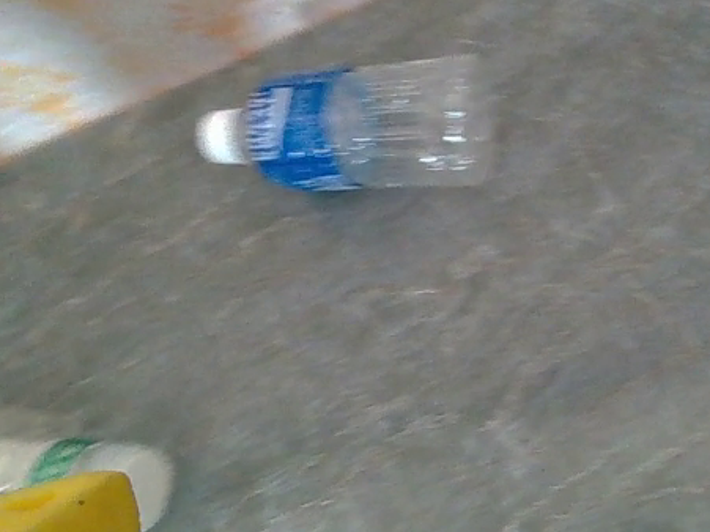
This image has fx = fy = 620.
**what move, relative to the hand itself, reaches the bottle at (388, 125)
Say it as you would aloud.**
Three centimetres to the left; zero centimetres up; twenty-three centimetres forward.

